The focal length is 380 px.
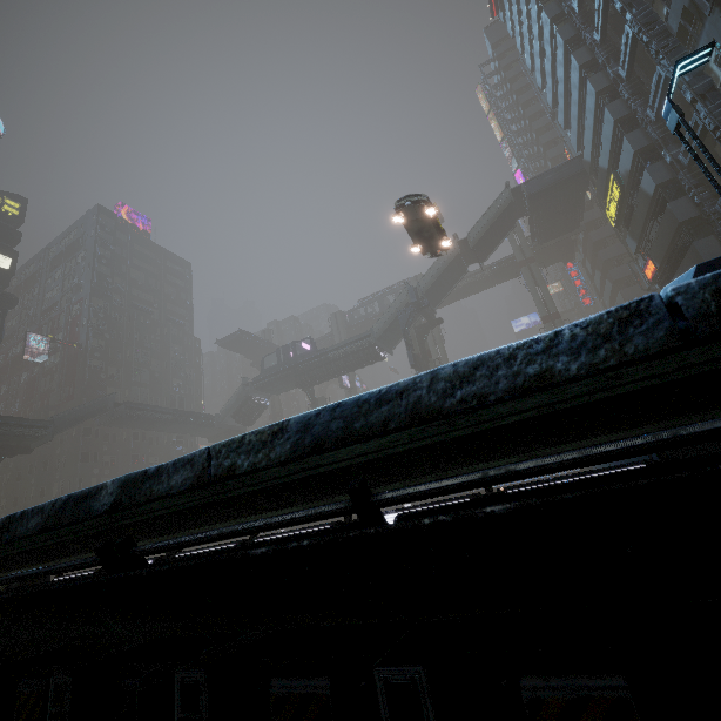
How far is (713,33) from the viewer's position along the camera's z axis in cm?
1935

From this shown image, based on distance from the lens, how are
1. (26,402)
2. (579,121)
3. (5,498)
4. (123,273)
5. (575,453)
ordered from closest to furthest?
1. (575,453)
2. (579,121)
3. (5,498)
4. (26,402)
5. (123,273)

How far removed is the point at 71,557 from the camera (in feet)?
24.6

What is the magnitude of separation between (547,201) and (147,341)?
185ft

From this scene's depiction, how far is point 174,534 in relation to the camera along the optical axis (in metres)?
6.87

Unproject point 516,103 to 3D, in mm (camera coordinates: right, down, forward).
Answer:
(25555, -42071, 62272)

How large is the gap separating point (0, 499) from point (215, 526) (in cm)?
5811

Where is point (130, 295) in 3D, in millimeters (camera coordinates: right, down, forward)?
(-35775, -10092, 58307)

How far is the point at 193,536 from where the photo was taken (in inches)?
92.0

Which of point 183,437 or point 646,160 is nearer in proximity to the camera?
point 646,160

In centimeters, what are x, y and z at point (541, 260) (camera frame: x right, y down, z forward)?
(2701, -1488, 5630)

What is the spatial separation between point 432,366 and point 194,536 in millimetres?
42971

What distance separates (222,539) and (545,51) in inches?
1814

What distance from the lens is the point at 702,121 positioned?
19.0 m

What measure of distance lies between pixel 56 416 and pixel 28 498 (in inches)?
633

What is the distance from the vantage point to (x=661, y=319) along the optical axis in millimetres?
726

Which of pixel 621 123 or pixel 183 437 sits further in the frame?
pixel 183 437

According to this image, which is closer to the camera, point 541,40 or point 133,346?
point 541,40

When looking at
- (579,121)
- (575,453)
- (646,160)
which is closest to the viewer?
(575,453)

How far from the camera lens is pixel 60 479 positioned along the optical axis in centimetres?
4212

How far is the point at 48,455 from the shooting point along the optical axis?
145 feet

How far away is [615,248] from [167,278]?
69.6m

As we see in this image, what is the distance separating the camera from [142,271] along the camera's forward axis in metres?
61.8
